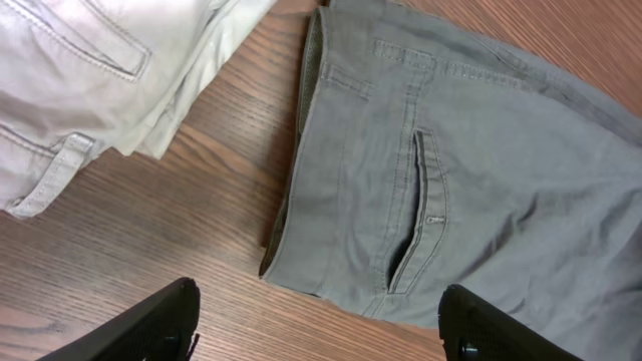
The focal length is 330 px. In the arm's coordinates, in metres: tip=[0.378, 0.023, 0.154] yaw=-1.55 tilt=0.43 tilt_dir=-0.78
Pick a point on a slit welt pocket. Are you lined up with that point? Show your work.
Slit welt pocket: at (431, 220)
Going straight down, the gripper lands at: (253, 192)
Gap right in the picture ≈ 0.144 m
Gap up in the picture ≈ -0.028 m
Picture right, in the arm's axes = (cos(yaw), sin(yaw)) = (cos(-1.55), sin(-1.55)) = (0.021, -1.000)
Picture up, in the arm's axes = (-sin(yaw), cos(yaw)) = (1.000, 0.021)
Move = gap right × picture right + gap up × picture up = 0.144 × (0.021, -1.000) + (-0.028) × (1.000, 0.021) = (-0.025, -0.145) m
Goal = tip + move = (0.378, 0.023) + (-0.025, -0.145) = (0.353, -0.122) m
Length of the move = √((-0.025)² + (-0.145)²) = 0.147 m
Lined up (within 0.02 m)? 0.147 ≥ 0.02, so no
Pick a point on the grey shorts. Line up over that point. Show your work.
Grey shorts: at (466, 179)
Going straight down, the gripper lands at: (253, 192)
Gap right in the picture ≈ 0.187 m
Gap up in the picture ≈ 0.003 m
Picture right, in the arm's axes = (cos(yaw), sin(yaw)) = (cos(-1.55), sin(-1.55)) = (0.021, -1.000)
Picture up, in the arm's axes = (-sin(yaw), cos(yaw)) = (1.000, 0.021)
Move = gap right × picture right + gap up × picture up = 0.187 × (0.021, -1.000) + 0.003 × (1.000, 0.021) = (0.007, -0.187) m
Goal = tip + move = (0.378, 0.023) + (0.007, -0.187) = (0.385, -0.164) m
Length of the move = √(0.007² + (-0.187)²) = 0.187 m
Lined up already (within 0.02 m)? 0.187 ≥ 0.02, so no
